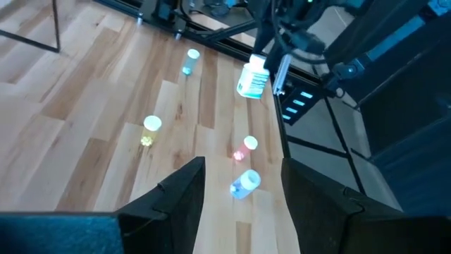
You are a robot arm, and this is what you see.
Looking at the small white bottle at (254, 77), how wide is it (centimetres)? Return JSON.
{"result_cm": 6}

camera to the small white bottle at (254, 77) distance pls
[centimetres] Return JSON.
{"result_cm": 46}

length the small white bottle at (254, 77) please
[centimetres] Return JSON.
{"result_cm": 9}

